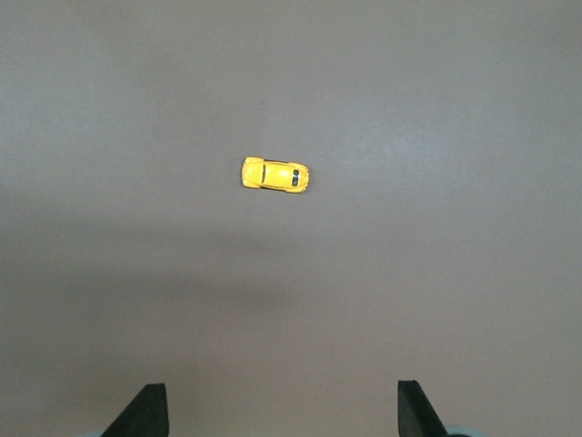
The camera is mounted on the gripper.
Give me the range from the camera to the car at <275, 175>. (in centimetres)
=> Looks like 59.7 cm.
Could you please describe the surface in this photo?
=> It is a plain, smooth, greyish-brown surface with a soft sheen.
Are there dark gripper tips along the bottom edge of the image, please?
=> Yes, there are two.
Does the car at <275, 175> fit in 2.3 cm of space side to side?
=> nope
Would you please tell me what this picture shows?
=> A small yellow toy car sits on a plain greyish surface, with two dark gripper fingers visible at the bottom edge.
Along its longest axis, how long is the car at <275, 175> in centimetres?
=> That's around 10.6 cm.
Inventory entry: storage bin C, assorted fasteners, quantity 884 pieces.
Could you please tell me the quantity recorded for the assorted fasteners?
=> The recorded quantity is 884 pieces.
